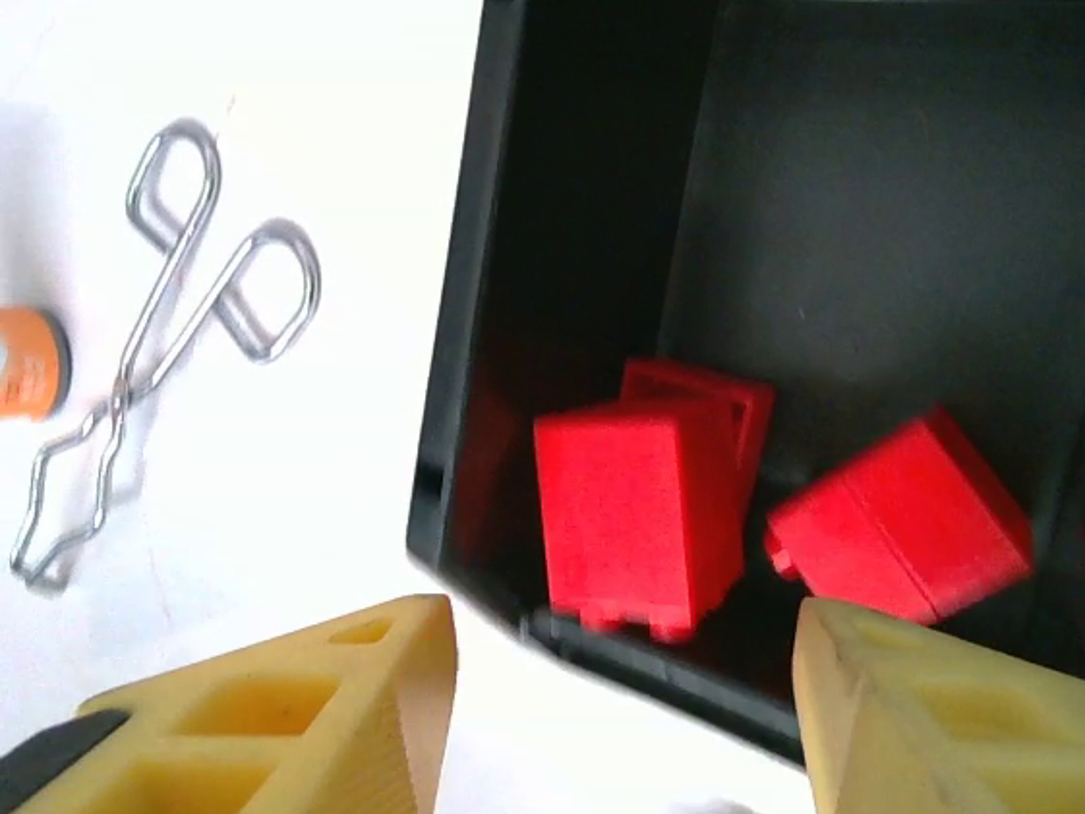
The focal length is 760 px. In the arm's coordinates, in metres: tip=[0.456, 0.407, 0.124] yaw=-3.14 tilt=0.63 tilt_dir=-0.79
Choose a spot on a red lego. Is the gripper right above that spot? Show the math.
Red lego: at (633, 472)
Going straight down, the gripper lands at: (780, 516)
Offset right in the image ≈ -0.022 m
Offset up in the image ≈ 0.011 m
Image right, in the arm's axes = (cos(yaw), sin(yaw)) = (cos(-3.14), sin(-3.14)) = (-1.000, -0.002)
Image up, in the arm's axes = (-sin(yaw), cos(yaw)) = (0.002, -1.000)
Move = offset right × image right + offset up × image up = -0.022 × (-1.000, -0.002) + 0.011 × (0.002, -1.000) = (0.022, -0.011) m
New position = tip + move = (0.456, 0.407) + (0.022, -0.011) = (0.478, 0.396) m
Distance to move = √(0.022² + (-0.011)²) = 0.025 m
Lined up (within 0.02 m)? 0.025 ≥ 0.02, so no
